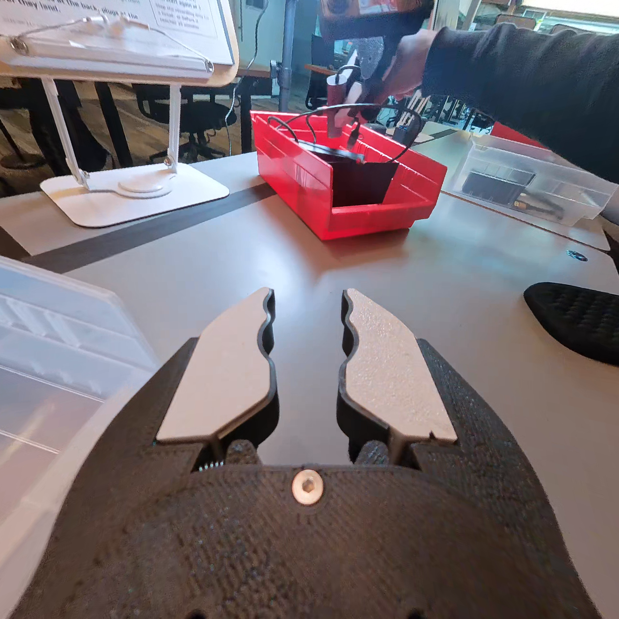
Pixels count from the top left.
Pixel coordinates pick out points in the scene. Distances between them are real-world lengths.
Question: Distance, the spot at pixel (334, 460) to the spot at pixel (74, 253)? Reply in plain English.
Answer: Approximately 34.2 cm.

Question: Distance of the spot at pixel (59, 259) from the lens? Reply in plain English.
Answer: Close to 27.9 cm.

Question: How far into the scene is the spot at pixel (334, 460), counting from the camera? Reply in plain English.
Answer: It's roughly 18.3 cm from the lens.

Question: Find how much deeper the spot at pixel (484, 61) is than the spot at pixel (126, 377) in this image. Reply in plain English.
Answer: My estimate is 13.7 cm.

